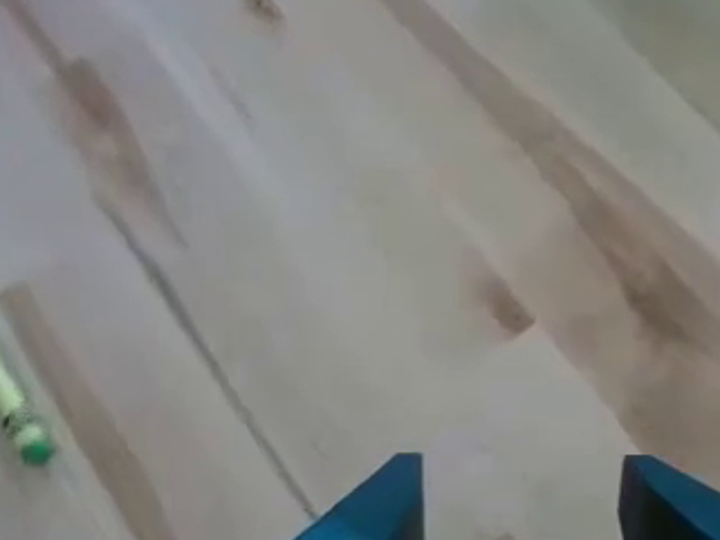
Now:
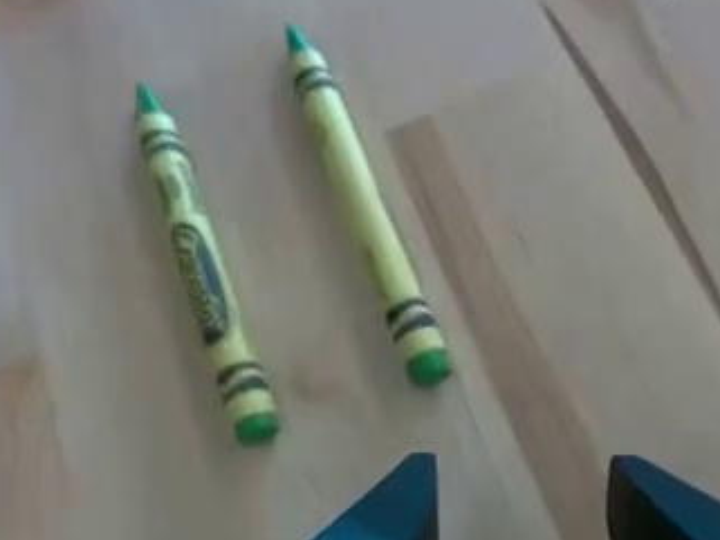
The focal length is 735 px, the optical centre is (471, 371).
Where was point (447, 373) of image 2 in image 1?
[51, 452]
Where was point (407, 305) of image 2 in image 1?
[13, 413]
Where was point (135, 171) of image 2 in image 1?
out of view
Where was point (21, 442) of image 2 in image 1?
out of view
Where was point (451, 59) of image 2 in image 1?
[36, 238]
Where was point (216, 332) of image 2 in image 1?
out of view
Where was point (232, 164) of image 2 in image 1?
out of view
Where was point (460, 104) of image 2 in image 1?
[45, 269]
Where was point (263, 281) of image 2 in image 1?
out of view
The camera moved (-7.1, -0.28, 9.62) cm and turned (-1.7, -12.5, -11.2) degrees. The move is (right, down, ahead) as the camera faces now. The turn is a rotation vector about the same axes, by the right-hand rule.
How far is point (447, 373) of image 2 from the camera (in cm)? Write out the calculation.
Same point in image 1: (51, 452)
Lens distortion: small
Without the rotation = (51, 452) rotated by (1.7, 12.5, 11.2) degrees = (238, 363)
Parallax in x = 238 - 447 = -209 px
Pixels from centre = 238 - 471 = -233 px
Depth = (focal length * move right - pixels from centre * move ahead) / parallax = (735 * (-7.1) - (-233) * 9.62) / (-209) = (-5218.5 - (-2241.46)) / (-209) = -2977.04 / (-209) = 14.2 cm
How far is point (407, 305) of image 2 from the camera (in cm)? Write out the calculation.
Same point in image 1: (13, 413)
Lens distortion: small
Without the rotation = (13, 413) rotated by (1.7, 12.5, 11.2) degrees = (213, 322)
Parallax in x = 213 - 407 = -194 px
Pixels from centre = 213 - 471 = -258 px
Depth = (focal length * move right - pixels from centre * move ahead) / parallax = (735 * (-7.1) - (-258) * 9.62) / (-194) = (-5218.5 - (-2481.96)) / (-194) = -2736.54 / (-194) = 14.1 cm
